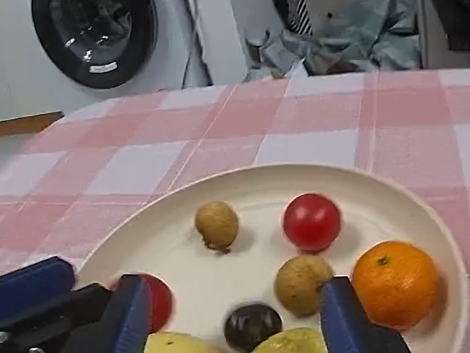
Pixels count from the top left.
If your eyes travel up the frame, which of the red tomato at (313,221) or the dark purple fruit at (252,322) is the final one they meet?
the red tomato
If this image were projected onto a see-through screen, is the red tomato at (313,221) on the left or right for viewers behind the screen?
left
